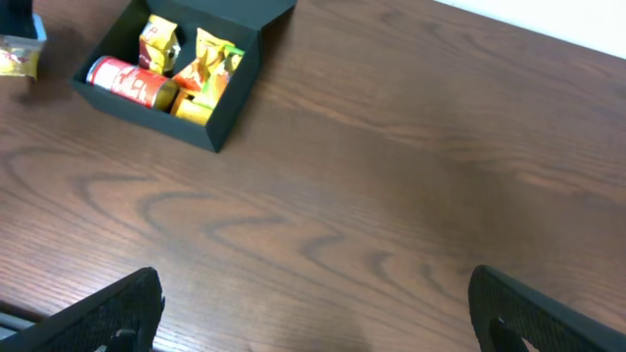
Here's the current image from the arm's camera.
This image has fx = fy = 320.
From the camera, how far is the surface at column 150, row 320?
about 3.6 in
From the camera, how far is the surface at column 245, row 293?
about 16.3 in
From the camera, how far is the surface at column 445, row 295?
about 17.3 in
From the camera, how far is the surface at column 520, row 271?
about 18.3 in
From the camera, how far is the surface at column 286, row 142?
about 19.6 in
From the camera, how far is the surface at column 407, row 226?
about 18.5 in
